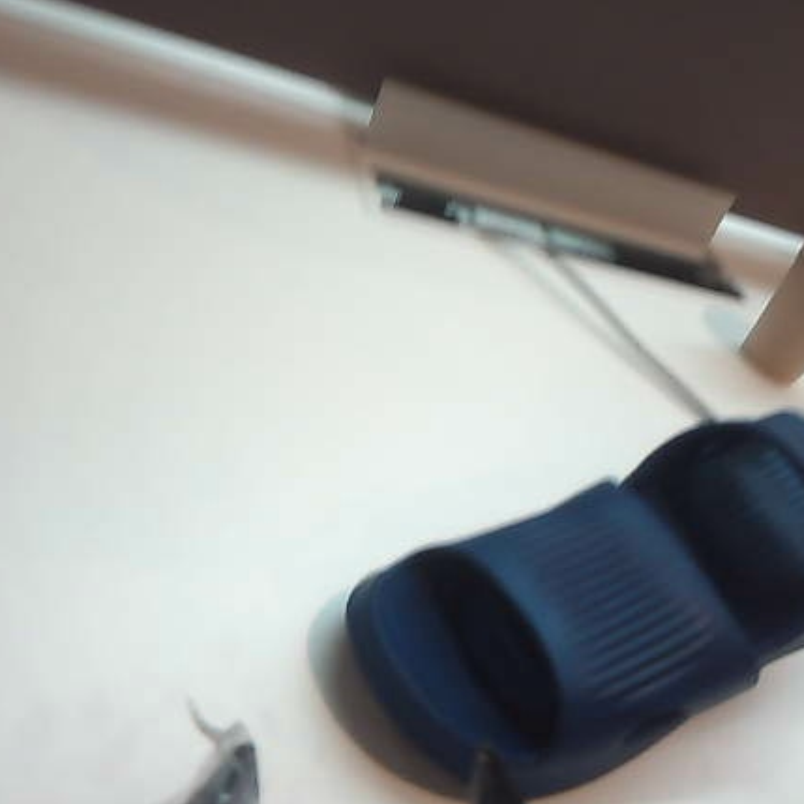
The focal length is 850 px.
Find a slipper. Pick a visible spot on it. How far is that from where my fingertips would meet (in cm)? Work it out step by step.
Where the fingertips would meet: at (361, 776), depth ≈ 9.5 cm
Slipper: at (551, 640), depth ≈ 33.0 cm
Ahead = object depth - fingertip depth = 33.0 - 9.5 = 23.5 cm
Right of the fingertips ≈ 5.1 cm
Down from the fingertips ≈ 4.1 cm
Total distance = √(ahead² + right² + down²) = √(23.5² + 5.1² + 4.1²) = 24.4 cm
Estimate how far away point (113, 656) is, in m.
0.31
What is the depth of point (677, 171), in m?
0.81
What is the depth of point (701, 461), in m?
0.42
